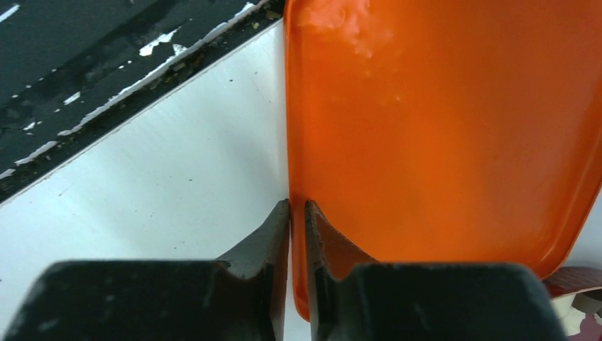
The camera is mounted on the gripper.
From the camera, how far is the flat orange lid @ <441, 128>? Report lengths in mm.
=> Roughly 148 millimetres
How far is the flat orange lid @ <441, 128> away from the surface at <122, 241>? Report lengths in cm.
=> Roughly 16.1 centimetres
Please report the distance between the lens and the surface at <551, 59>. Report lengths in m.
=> Roughly 0.145 metres
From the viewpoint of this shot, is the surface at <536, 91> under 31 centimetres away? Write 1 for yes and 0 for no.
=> 1
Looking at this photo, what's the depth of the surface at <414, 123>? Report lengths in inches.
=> Roughly 5.7 inches
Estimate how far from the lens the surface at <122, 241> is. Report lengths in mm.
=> Roughly 143 millimetres
